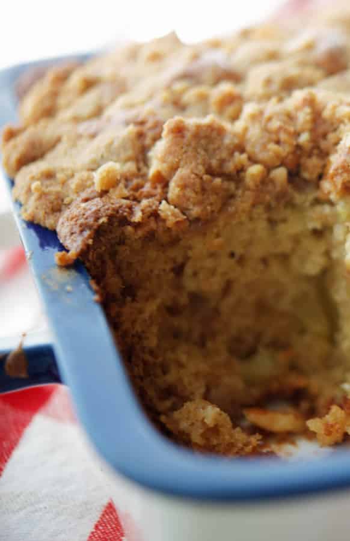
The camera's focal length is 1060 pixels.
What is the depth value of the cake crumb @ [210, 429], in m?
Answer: Around 0.266 metres.
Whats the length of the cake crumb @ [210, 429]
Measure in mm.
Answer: Around 25 millimetres.
